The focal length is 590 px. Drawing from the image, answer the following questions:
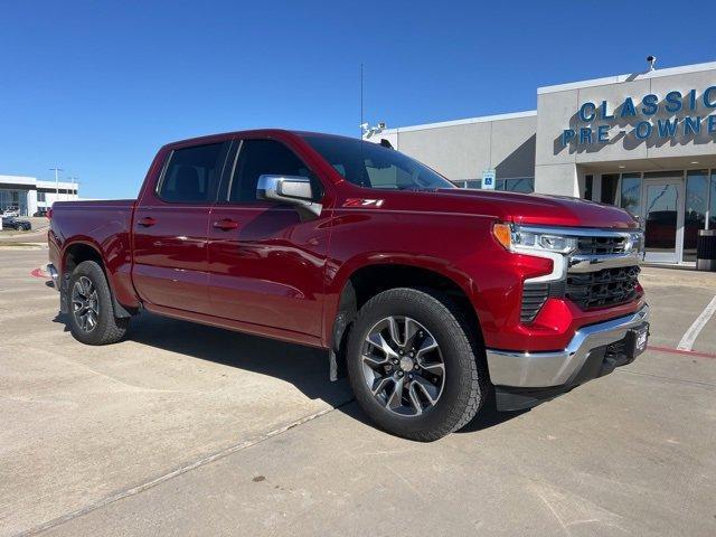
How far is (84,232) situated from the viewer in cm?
578

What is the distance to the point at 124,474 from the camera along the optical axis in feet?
9.97

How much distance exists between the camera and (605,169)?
17.9m

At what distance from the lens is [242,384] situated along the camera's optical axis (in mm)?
4566

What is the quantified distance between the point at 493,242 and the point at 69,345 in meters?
4.59

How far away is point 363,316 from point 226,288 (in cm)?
126

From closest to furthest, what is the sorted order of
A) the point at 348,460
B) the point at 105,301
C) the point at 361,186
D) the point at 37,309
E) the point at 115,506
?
1. the point at 115,506
2. the point at 348,460
3. the point at 361,186
4. the point at 105,301
5. the point at 37,309

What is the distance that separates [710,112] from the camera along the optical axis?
47.8 feet

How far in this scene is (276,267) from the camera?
4.05 meters

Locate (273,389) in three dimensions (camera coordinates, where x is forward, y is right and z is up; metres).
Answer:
(4.44, -0.64, -0.92)

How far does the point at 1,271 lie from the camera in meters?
13.5

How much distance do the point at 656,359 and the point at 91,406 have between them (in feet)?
16.1

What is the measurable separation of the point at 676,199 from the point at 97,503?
18.4m

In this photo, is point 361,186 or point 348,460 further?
point 361,186

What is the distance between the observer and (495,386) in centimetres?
324

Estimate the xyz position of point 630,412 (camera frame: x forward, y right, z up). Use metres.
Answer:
(4.09, 1.90, -1.00)

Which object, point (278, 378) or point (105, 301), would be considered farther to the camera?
point (105, 301)

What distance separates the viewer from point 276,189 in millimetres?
3652

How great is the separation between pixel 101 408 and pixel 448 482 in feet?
7.96

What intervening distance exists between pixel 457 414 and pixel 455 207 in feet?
3.80

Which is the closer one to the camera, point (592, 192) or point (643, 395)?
point (643, 395)

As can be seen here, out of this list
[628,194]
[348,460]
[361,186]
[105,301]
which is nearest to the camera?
[348,460]

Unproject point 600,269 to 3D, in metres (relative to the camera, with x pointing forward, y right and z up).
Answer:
(3.33, 1.37, 0.00)
